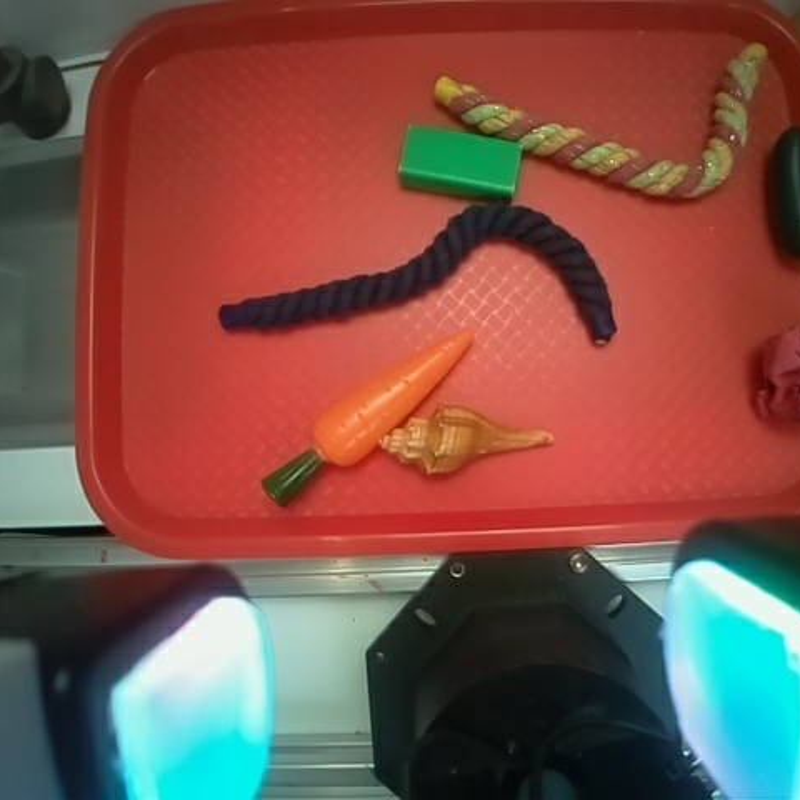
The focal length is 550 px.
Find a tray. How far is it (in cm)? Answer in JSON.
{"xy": [137, 334], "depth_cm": 28.8}
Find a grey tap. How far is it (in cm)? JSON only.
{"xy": [9, 74], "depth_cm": 26.4}
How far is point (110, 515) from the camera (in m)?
0.268
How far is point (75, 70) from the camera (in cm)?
30.1
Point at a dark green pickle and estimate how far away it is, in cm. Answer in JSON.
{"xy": [797, 192], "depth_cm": 28.2}
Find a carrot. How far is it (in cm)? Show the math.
Position in the image: (369, 419)
Opposite edges: (276, 500), (449, 336)
Apparent span = sqrt((449 - 276)^2 + (500 - 336)^2) = 238 px
Real span ≈ 11.8 cm
Depth = focal length * real span / apparent span = 550 * 11.8 / 238 = 27.3 cm
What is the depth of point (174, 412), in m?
0.285
